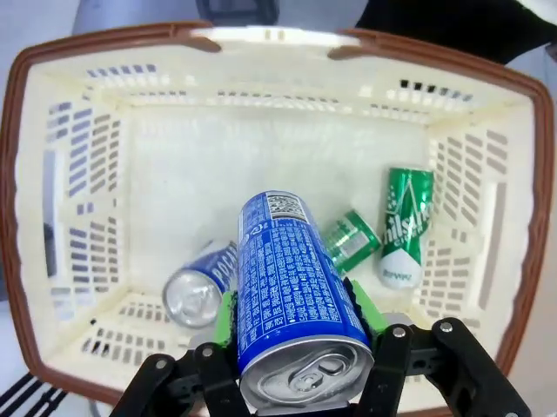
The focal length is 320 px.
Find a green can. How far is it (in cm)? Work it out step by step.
Position in the image: (350, 241)
Edges: (336, 223), (362, 260)
Apparent size = √((362 − 336)² + (260 − 223)²) = 45 px
True size ≈ 4.7 cm
Distance = focal length × true size / apparent size = 320 × 4.7 / 45 = 33.4 cm
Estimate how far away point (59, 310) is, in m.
0.22
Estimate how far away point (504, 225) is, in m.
0.20
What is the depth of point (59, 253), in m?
0.23
